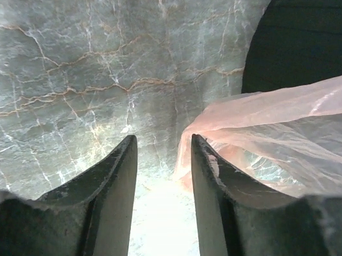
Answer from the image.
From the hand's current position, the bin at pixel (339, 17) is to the right.
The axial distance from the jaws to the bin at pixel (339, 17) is 5.3 cm.
